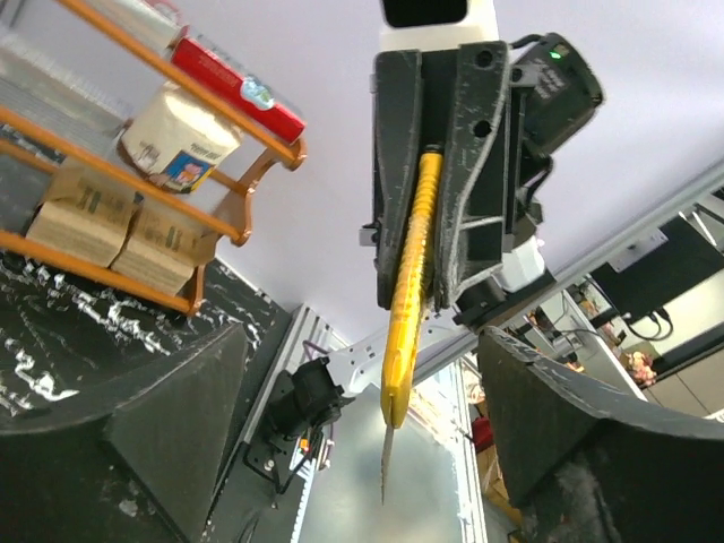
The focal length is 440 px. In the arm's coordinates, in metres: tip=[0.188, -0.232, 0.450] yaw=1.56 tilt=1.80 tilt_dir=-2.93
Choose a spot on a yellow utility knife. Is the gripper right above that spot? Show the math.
Yellow utility knife: pixel (408, 310)
Going straight down, the gripper lands at: (358, 332)
Gap right in the image ≈ 0.004 m
Gap up in the image ≈ -0.003 m
Image right, in the arm's axes = (cos(yaw), sin(yaw)) = (cos(1.56), sin(1.56)) = (0.011, 1.000)
Image up, in the arm's axes = (-sin(yaw), cos(yaw)) = (-1.000, 0.011)
Move = gap right · image right + gap up · image up = 0.004 · (0.011, 1.000) + (-0.003) · (-1.000, 0.011) = (0.003, 0.004) m
Goal = tip + move = (0.188, -0.232) + (0.003, 0.004) = (0.191, -0.228) m
Length of the move = √(0.003² + 0.004²) = 0.005 m
Lined up (within 0.02 m)? 0.005 < 0.02, so yes
